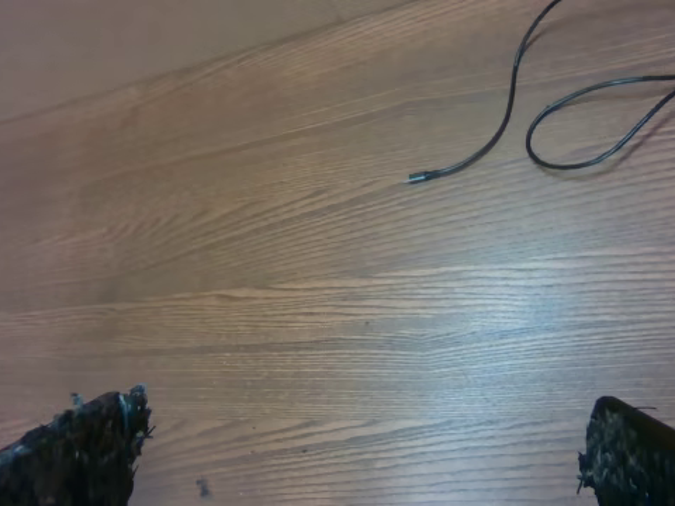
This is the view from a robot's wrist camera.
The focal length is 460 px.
Comparing the point at (471, 444) with the point at (165, 226), the nearer to the camera is the point at (471, 444).
The z-distance from the camera to the point at (184, 51) is 72.6cm.
The point at (484, 30) lies at roughly 56.2cm from the camera.
